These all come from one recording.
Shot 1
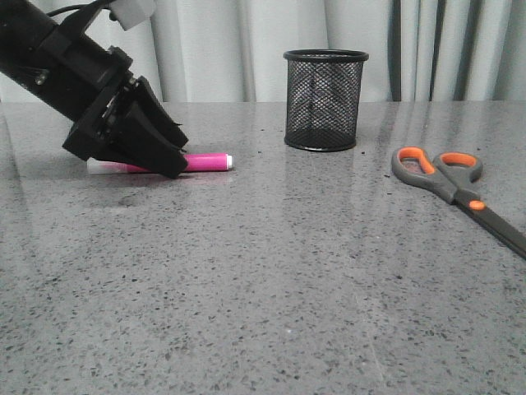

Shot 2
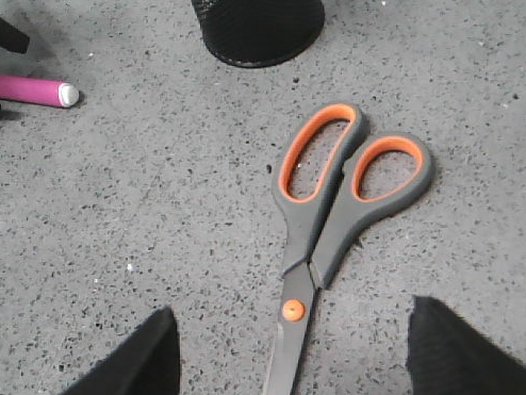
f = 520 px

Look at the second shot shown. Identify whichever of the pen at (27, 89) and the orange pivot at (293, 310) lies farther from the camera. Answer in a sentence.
Between the pen at (27, 89) and the orange pivot at (293, 310), the one lying at greater depth is the pen.
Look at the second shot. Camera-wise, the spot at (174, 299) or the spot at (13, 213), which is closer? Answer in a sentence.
Of the spot at (174, 299) and the spot at (13, 213), the shallower in depth is the spot at (174, 299).
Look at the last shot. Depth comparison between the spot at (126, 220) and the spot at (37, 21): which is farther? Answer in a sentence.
Of the two, the spot at (126, 220) and the spot at (37, 21), the farther is the spot at (37, 21).
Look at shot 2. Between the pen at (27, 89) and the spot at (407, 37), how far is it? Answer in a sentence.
Going straight from the spot at (407, 37) to the pen at (27, 89) covers 24.3 cm.
